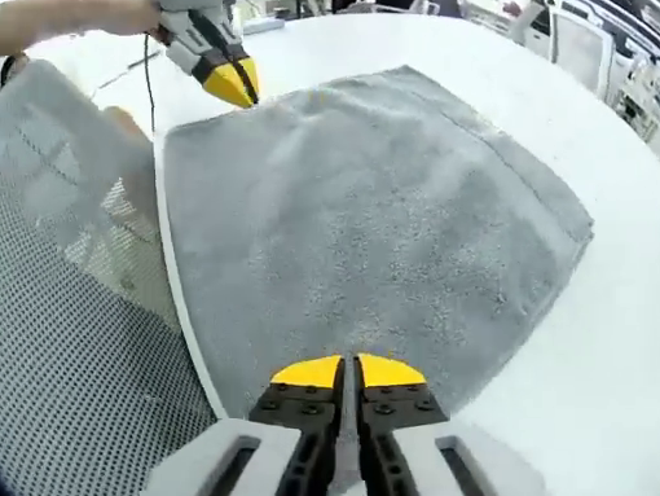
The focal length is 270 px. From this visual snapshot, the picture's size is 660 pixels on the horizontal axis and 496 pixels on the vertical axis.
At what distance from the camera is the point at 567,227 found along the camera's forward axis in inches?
7.70

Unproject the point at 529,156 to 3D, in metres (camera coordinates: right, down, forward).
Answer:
(0.238, -0.107, 0.249)

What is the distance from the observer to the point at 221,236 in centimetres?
19.4

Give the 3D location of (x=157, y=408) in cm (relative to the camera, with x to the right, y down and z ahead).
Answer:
(-9.9, 9.3, 11.3)

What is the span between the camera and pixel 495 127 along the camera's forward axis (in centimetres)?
27.5

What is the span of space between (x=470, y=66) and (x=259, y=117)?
0.427 m

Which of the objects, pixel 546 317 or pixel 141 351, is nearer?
pixel 141 351

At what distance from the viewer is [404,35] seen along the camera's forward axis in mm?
490

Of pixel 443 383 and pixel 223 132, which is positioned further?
pixel 223 132

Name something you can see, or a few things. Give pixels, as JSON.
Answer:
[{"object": "mesh-backed office chair", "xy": [29, 320]}]

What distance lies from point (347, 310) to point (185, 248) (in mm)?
129

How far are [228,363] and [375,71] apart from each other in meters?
0.409

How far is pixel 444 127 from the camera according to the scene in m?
0.267

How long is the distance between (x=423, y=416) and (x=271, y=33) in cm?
74.1

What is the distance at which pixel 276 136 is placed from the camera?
251mm

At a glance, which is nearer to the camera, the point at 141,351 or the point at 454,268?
the point at 141,351

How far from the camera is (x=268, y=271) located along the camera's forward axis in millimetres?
178

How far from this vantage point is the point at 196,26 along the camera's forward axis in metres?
0.169
